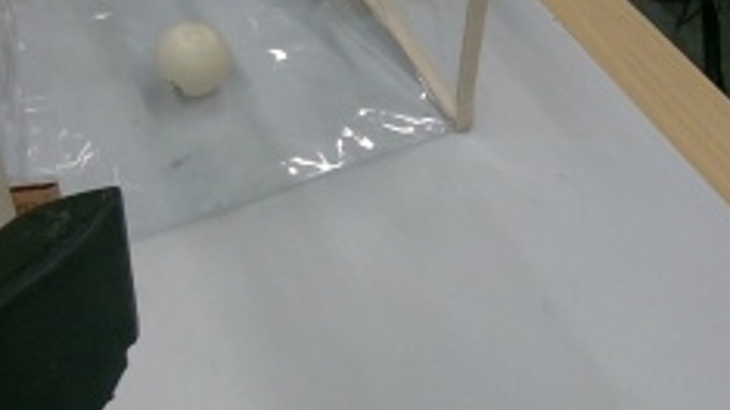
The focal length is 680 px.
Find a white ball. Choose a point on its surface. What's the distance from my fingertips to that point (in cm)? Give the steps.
Where the fingertips would meet: at (453, 209), depth: about 11.2 cm
White ball: at (194, 45), depth: about 38.3 cm
Forward = object depth - fingertip depth = 38.3 - 11.2 = 27.1 cm
Right of the fingertips: about -12.5 cm
Down from the fingertips: about -7.7 cm
Total distance = sqrt(forward^2 + right^2 + down^2) = sqrt(27.1^2 + (-12.5)^2 + (-7.7)^2) = 30.8 cm
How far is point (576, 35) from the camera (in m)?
0.49
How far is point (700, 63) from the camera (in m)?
1.50
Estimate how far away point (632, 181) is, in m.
0.40
